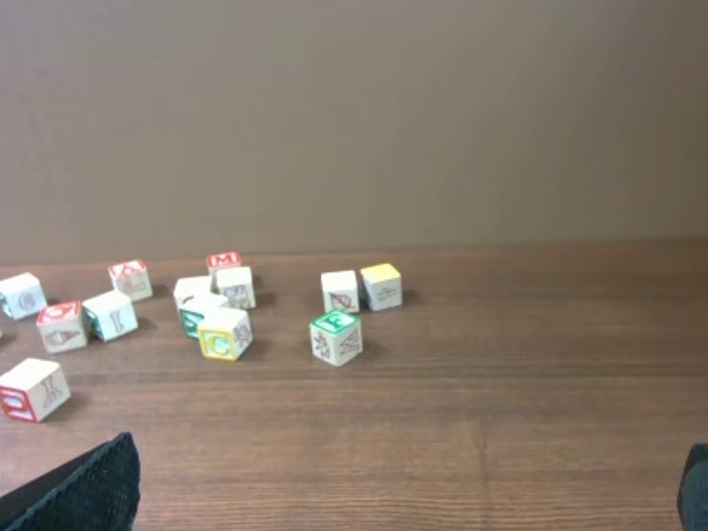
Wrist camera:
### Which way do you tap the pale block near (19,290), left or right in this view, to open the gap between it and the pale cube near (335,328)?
Left.

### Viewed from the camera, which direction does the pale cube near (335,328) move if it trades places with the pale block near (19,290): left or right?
Left.

